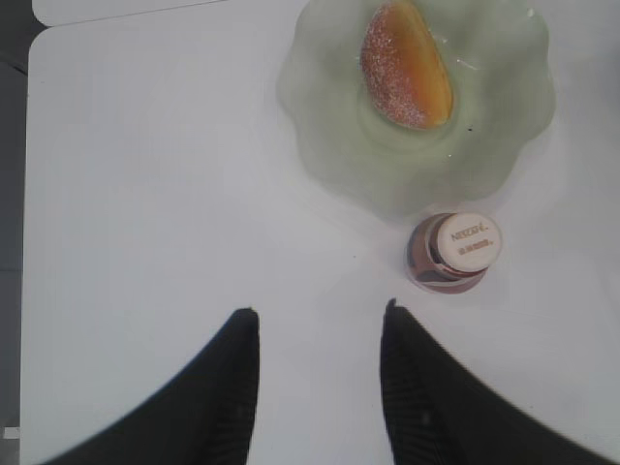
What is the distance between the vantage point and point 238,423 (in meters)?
0.095

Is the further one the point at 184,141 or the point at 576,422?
the point at 184,141

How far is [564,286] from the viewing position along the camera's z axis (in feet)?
1.290

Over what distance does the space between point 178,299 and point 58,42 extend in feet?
0.988

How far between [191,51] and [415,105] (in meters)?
0.235

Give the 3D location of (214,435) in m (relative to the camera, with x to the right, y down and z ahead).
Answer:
(-0.015, 0.033, 0.073)

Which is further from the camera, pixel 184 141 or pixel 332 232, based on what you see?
pixel 184 141

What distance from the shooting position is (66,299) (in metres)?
0.459

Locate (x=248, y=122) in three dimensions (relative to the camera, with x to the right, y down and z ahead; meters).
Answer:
(-0.060, -0.090, 0.457)

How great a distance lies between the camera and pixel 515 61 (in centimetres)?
39.0

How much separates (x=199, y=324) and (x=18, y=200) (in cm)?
83.9

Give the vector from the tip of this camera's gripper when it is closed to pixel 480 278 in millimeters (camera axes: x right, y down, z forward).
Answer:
(109, 9, 195)

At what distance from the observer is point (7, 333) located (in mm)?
1054

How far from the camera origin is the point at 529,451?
64 mm

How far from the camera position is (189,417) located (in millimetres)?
73

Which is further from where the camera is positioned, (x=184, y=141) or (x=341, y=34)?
(x=184, y=141)

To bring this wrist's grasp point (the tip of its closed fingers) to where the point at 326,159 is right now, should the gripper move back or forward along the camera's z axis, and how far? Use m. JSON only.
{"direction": "forward", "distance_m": 0.283}

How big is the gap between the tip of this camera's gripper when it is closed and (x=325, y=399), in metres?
0.314

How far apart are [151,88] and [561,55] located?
0.382 meters

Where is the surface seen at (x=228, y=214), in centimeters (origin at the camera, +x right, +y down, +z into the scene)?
(-7.8, -0.2, 44.6)

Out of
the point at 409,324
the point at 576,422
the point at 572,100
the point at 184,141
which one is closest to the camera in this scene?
the point at 409,324

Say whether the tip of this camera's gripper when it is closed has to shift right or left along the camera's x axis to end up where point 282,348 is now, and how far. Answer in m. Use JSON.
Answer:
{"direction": "left", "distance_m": 0.027}

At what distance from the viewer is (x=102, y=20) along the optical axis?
49.7cm

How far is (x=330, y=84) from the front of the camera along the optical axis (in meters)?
0.433

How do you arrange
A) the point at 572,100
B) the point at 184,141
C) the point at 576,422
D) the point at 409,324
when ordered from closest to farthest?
1. the point at 409,324
2. the point at 576,422
3. the point at 572,100
4. the point at 184,141

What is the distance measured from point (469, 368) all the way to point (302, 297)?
0.150 meters

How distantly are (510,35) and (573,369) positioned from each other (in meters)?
0.273
